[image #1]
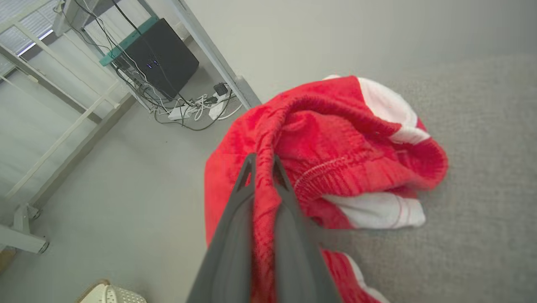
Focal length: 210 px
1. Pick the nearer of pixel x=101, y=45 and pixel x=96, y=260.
pixel x=96, y=260
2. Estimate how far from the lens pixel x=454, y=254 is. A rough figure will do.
~0.11 m
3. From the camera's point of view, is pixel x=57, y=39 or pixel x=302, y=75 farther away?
pixel x=57, y=39
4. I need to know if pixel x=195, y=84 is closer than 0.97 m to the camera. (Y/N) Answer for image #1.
N
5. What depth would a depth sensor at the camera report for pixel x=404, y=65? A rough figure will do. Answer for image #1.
~0.45 m
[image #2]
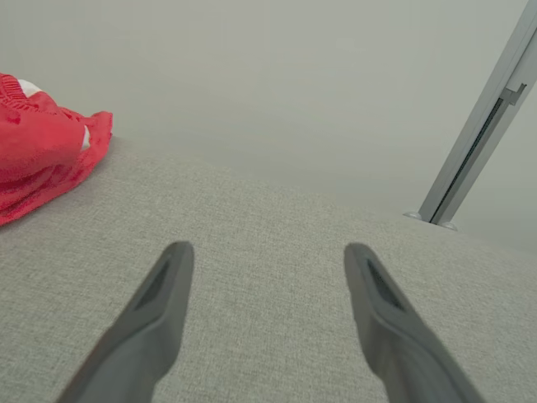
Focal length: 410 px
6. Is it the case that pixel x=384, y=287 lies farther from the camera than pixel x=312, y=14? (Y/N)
N
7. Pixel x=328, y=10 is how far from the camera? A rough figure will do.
~0.62 m
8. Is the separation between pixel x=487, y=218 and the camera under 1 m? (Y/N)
Y
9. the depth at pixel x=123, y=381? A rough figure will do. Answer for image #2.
~0.07 m
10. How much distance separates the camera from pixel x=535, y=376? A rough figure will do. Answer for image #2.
~0.25 m
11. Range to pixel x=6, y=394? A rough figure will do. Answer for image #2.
~0.17 m
